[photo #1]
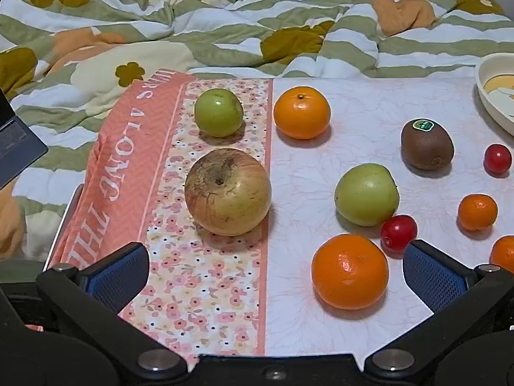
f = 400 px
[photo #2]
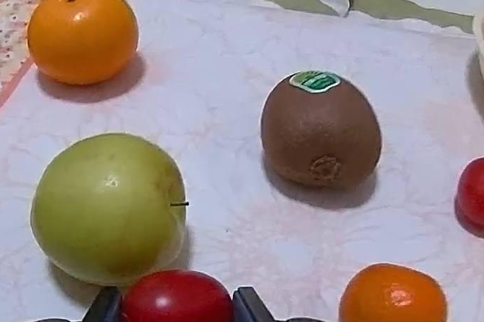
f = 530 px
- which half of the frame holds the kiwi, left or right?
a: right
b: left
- a
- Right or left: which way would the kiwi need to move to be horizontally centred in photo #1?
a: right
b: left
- b
